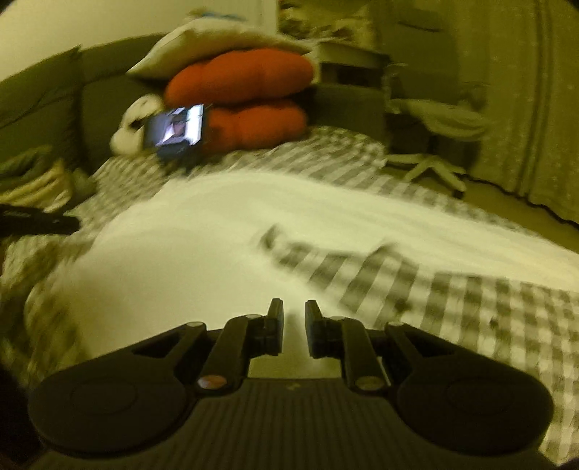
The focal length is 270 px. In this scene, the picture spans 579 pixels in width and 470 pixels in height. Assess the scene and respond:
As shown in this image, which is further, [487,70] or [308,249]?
[487,70]

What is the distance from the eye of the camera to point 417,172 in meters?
1.291

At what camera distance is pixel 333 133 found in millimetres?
645

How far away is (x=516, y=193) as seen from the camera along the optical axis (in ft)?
4.103

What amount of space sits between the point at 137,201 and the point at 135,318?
28.7cm

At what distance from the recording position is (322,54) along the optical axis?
0.999 meters

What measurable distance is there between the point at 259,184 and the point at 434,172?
1.407 m

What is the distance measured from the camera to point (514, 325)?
0.536ft

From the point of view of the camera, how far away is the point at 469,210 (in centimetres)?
33.1

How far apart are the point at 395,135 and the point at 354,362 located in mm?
1865

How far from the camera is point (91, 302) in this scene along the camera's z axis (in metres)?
0.198

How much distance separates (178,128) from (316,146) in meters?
0.304

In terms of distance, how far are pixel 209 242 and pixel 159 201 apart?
0.504 ft

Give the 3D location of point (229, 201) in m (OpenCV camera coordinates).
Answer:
(-0.077, -0.050, 0.336)

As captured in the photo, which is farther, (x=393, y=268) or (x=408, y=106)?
(x=408, y=106)

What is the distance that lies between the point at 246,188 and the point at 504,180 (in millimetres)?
1736

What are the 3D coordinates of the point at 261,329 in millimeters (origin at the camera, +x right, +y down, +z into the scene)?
(-11, 34, 99)

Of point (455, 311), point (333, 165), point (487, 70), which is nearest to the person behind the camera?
point (455, 311)

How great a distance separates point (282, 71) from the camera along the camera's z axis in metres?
0.484

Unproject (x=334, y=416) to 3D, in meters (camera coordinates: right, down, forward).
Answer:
(0.009, 0.036, 0.046)

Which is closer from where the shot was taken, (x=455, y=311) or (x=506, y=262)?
(x=455, y=311)

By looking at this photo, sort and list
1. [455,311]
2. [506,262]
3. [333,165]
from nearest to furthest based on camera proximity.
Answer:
[455,311] < [506,262] < [333,165]

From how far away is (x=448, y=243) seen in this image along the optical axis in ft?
0.833
